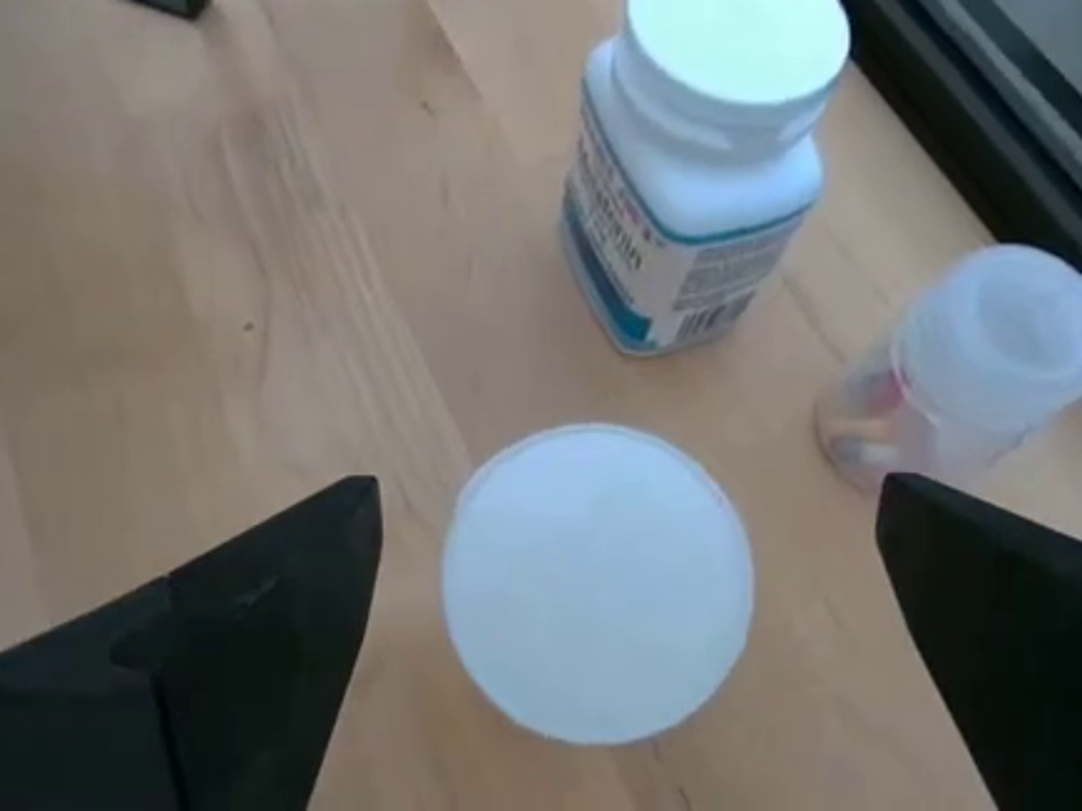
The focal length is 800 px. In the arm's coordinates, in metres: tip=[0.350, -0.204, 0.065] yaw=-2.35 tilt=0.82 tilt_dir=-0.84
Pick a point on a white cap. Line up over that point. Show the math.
White cap: at (593, 553)
Going straight down, the gripper lands at: (619, 518)
Offset right in the image ≈ -0.004 m
Offset up in the image ≈ -0.005 m
Image right, in the arm's axes = (cos(yaw), sin(yaw)) = (cos(-2.35), sin(-2.35)) = (-0.703, -0.711)
Image up, in the arm's axes = (-sin(yaw), cos(yaw)) = (0.711, -0.703)
Move = offset right × image right + offset up × image up = -0.004 × (-0.703, -0.711) + (-0.005) × (0.711, -0.703) = (-0.001, 0.006) m
New position = tip + move = (0.350, -0.204) + (-0.001, 0.006) = (0.349, -0.198) m
Length of the move = √((-0.001)² + 0.006²) = 0.006 m
Already lined up (within 0.02 m)? 0.006 < 0.02, so yes
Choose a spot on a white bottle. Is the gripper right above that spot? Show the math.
White bottle: at (692, 187)
Going straight down, the gripper lands at: (619, 518)
Offset right in the image ≈ 0.016 m
Offset up in the image ≈ 0.062 m
Image right, in the arm's axes = (cos(yaw), sin(yaw)) = (cos(-2.35), sin(-2.35)) = (-0.703, -0.711)
Image up, in the arm's axes = (-sin(yaw), cos(yaw)) = (0.711, -0.703)
Move = offset right × image right + offset up × image up = 0.016 × (-0.703, -0.711) + 0.062 × (0.711, -0.703) = (0.033, -0.055) m
New position = tip + move = (0.350, -0.204) + (0.033, -0.055) = (0.383, -0.259) m
Length of the move = √(0.033² + (-0.055)²) = 0.064 m
Lined up (within 0.02 m)? 0.064 ≥ 0.02, so no
